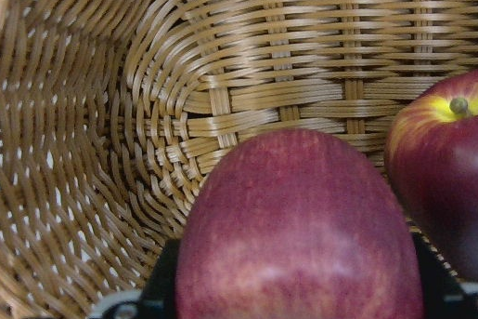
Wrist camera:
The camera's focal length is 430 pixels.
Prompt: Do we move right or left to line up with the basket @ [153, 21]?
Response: left

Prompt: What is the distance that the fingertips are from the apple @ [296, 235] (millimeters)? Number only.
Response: 49

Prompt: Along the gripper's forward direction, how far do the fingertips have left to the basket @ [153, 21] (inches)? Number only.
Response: 1.6

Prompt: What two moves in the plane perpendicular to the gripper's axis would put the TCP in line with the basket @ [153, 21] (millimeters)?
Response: 60 left, 89 up

